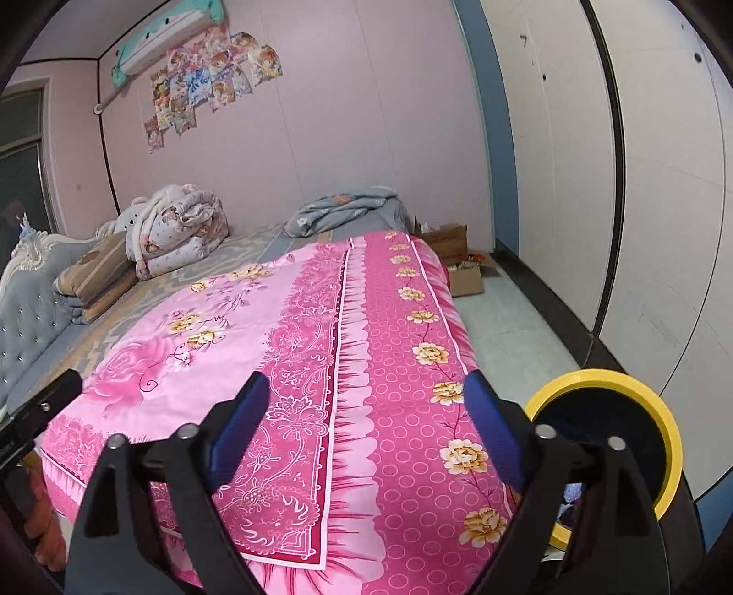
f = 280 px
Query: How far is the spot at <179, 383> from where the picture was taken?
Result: Roughly 417 millimeters from the viewpoint.
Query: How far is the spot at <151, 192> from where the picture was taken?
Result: Roughly 1665 millimeters from the viewpoint.
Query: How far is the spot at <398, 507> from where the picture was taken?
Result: Roughly 196 millimeters from the viewpoint.
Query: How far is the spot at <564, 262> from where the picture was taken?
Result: Roughly 955 millimeters from the viewpoint.
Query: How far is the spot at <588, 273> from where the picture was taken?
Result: Roughly 797 millimeters from the viewpoint.
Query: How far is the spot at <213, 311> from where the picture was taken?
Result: Roughly 643 millimeters from the viewpoint.
